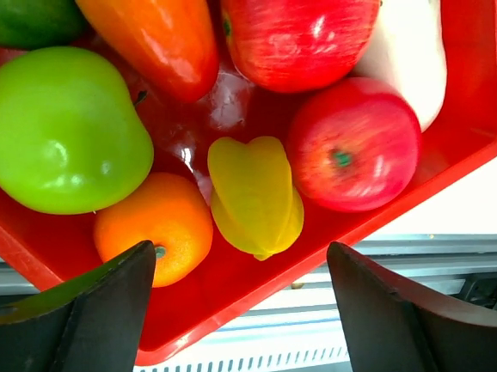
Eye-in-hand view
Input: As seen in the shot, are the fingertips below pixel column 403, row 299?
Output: no
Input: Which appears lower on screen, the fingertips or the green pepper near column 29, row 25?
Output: the fingertips
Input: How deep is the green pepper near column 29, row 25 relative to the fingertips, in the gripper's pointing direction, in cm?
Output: 6.9 cm
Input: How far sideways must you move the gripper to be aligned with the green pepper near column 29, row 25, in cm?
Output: 9.2 cm to the left
